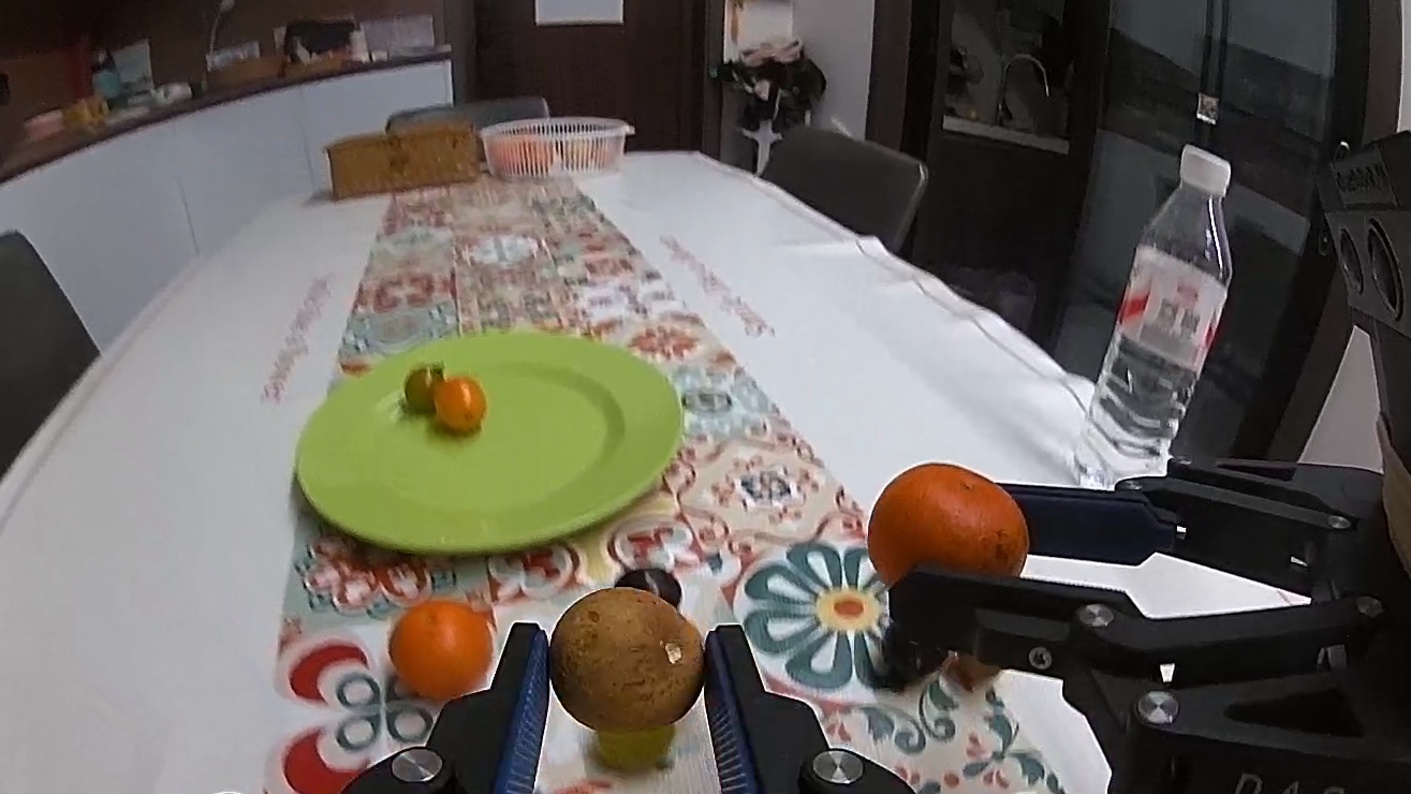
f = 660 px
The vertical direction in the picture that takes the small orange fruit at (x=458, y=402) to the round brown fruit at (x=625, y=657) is down.
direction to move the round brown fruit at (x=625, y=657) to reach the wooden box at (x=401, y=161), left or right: left
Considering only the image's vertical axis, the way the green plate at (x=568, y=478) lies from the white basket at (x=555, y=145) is down.
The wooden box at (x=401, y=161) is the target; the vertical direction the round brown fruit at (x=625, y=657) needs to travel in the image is up.
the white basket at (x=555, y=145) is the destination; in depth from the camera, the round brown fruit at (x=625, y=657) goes farther
